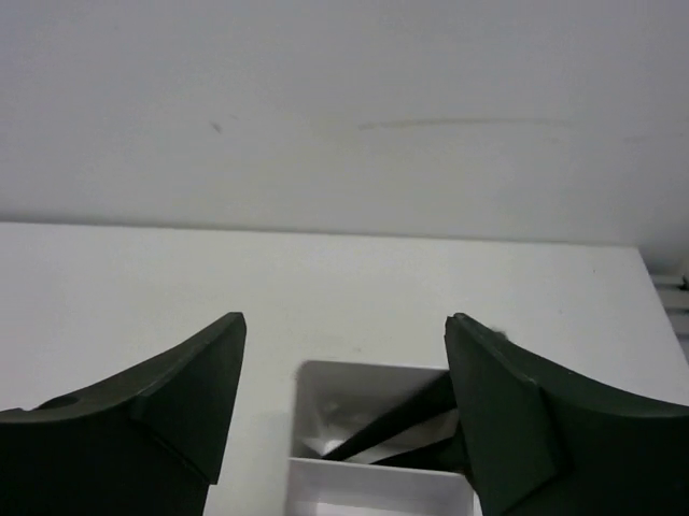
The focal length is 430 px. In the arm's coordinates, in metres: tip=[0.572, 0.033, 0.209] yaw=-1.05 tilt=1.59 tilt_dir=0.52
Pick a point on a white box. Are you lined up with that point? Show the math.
White box: at (371, 371)
Going straight down, the gripper lands at: (364, 489)
Gap right in the image ≈ 0.009 m
Gap up in the image ≈ 0.027 m
Image right, in the arm's axes = (cos(yaw), sin(yaw)) = (cos(-1.05), sin(-1.05)) = (0.498, -0.867)
Image up, in the arm's axes = (-sin(yaw), cos(yaw)) = (0.867, 0.498)
Move = gap right * image right + gap up * image up = 0.009 * (0.498, -0.867) + 0.027 * (0.867, 0.498) = (0.028, 0.006) m
New position = tip + move = (0.572, 0.033) + (0.028, 0.006) = (0.600, 0.039) m
Length of the move = sqrt(0.028^2 + 0.006^2) = 0.029 m
Lined up (within 0.02 m)? 0.029 >= 0.02, so no
